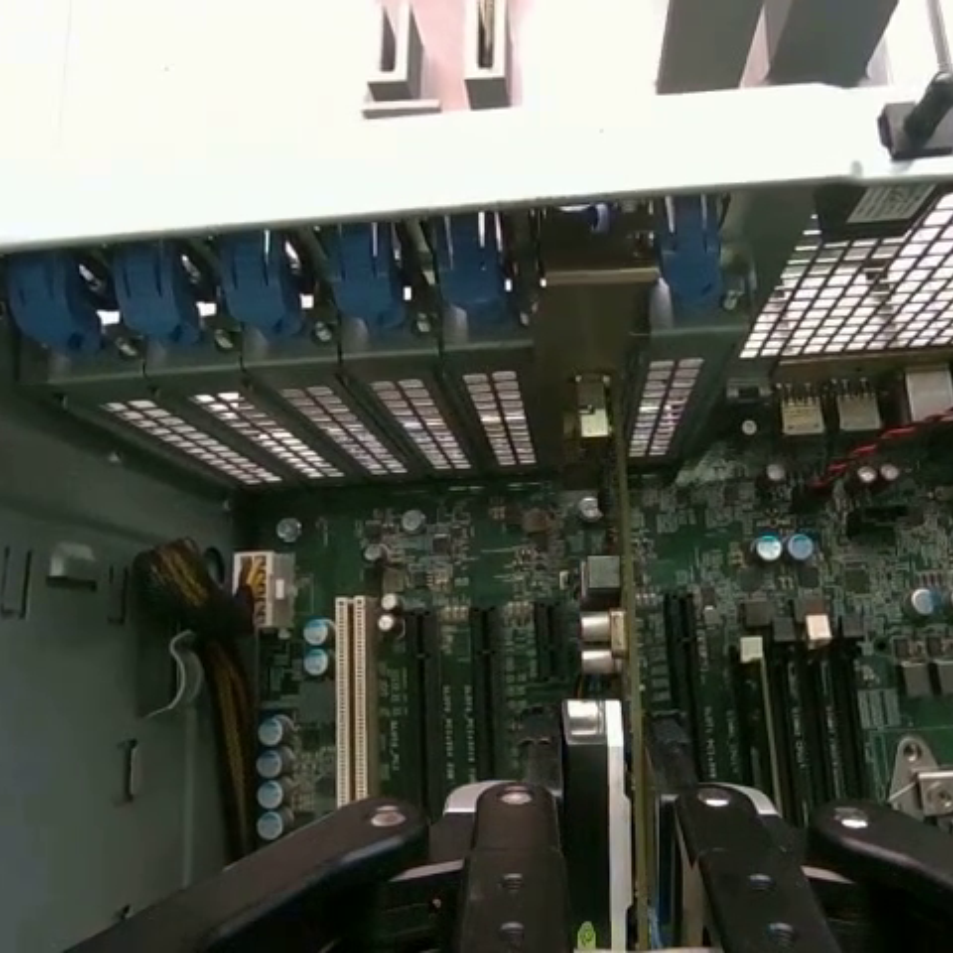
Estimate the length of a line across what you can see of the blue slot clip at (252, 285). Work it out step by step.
Physical size ≈ 1.3 cm
Edge pixels: (223, 290), (296, 279)
Apparent size = sqrt((296 - 223)^2 + (290 - 279)^2) = 74 px
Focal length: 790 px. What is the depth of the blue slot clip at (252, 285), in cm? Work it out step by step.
Depth = focal length * physical size / apparent size = 790 * 1.3 / 74 = 13.9 cm
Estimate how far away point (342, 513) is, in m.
0.260
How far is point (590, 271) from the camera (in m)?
0.140
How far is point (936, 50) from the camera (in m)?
0.316
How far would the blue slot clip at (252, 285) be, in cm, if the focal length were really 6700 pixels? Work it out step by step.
Depth = focal length * physical size / apparent size = 6700 * 1.3 / 74 = 117.7 cm
